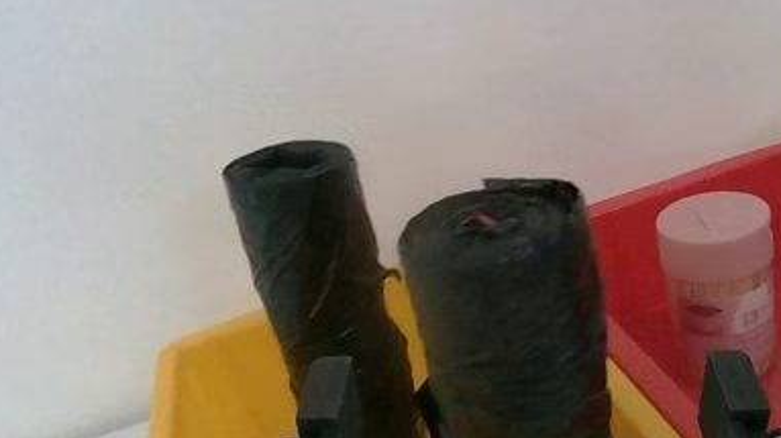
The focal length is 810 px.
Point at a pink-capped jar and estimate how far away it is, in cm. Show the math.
Location: (714, 237)
Edge pixels: (670, 288), (772, 278)
Size in the image = sqrt((772 - 670)**2 + (288 - 278)**2) = 102 px
Actual size ~ 4.6 cm
Distance from the camera = focal length * actual size / size in the image = 810 * 4.6 / 102 = 36.5 cm
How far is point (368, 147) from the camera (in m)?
0.438
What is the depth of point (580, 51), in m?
0.468
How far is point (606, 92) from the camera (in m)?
0.483
